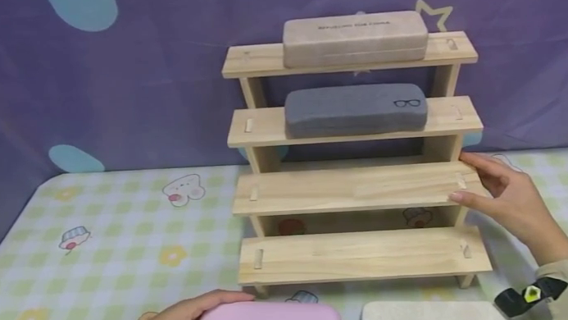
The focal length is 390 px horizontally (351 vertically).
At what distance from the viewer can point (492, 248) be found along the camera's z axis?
491mm

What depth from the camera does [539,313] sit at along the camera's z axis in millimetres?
414

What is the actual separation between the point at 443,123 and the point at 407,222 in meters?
0.180

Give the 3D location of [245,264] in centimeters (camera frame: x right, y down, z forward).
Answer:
(-4.6, 14.1, 47.5)

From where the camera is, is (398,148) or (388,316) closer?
(388,316)

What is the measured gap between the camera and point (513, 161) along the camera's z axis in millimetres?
597

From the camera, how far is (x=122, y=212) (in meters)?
0.633

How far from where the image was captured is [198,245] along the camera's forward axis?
568 mm

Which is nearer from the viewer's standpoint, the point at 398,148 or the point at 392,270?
the point at 392,270

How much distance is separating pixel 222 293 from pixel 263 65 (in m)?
0.300

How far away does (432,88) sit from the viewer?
535mm

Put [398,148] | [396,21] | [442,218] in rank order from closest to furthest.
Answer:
[396,21]
[442,218]
[398,148]

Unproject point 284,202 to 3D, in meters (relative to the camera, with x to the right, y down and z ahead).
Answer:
(0.001, 0.054, 0.454)

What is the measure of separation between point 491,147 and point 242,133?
0.411 m

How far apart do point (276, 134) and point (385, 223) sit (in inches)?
8.56

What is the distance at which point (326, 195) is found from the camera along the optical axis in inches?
17.87

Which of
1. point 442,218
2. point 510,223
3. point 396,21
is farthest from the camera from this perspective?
point 442,218

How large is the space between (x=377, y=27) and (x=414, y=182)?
0.656 ft

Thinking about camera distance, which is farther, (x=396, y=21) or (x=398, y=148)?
(x=398, y=148)

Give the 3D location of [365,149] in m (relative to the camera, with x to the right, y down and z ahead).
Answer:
(0.136, -0.019, 0.638)

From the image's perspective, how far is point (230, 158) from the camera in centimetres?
64.0

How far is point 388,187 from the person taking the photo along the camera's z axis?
1.464 ft

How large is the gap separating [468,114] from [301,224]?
278mm
